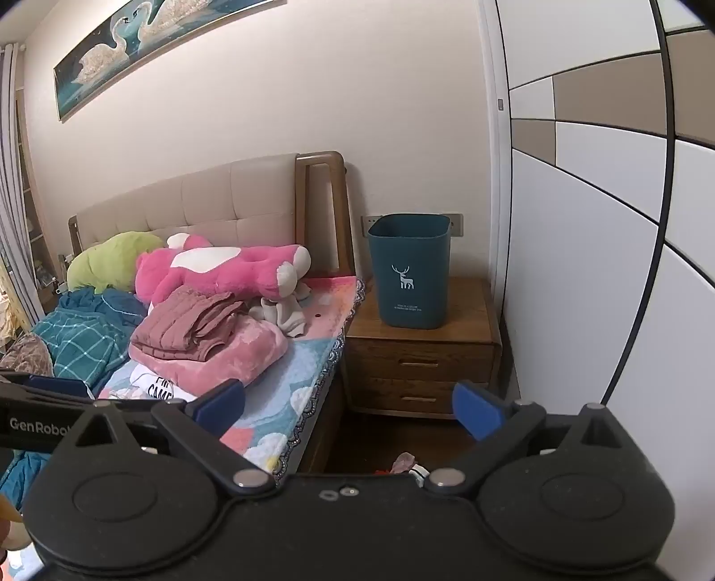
Operator: Looking at this photo, would you say the spot at pixel <396, 465> is nearer to the camera than the spot at pixel <272, 536>?
Robot: nope
Operator: depth of the spot at pixel <229, 361>
Robot: Close to 72.2 cm.
Operator: What is the depth value of the spot at pixel <449, 162>?
Robot: I'd say 98.6 cm.
Operator: How far do you reckon the spot at pixel <396, 465> is from the spot at pixel <160, 228>?
Robot: About 129.5 cm apart.
Operator: Can you tell if the spot at pixel <160, 228> is closer to the camera than the spot at pixel <590, 381>?
Robot: nope
Operator: The spot at pixel <96, 282> is how far from the spot at pixel <590, 381>?
Robot: I get 167.4 cm.
Operator: camera to the spot at pixel <96, 282> distance pls
Robot: I'd say 113.7 cm.
